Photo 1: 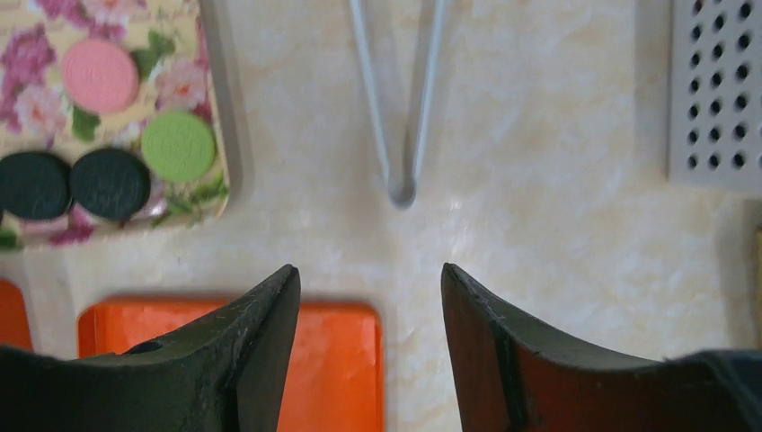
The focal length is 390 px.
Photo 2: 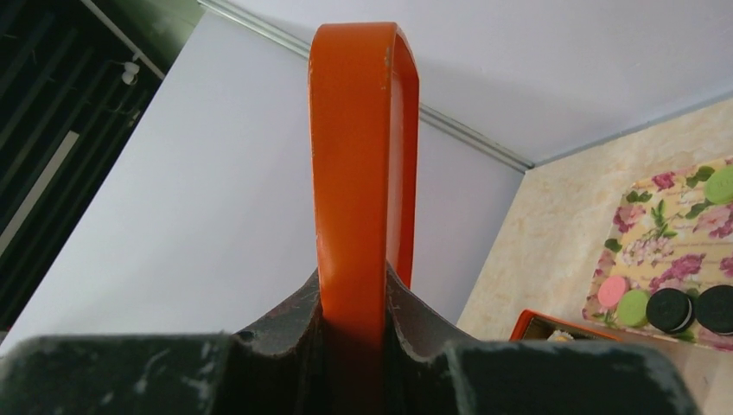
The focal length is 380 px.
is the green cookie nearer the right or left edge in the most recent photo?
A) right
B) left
A) right
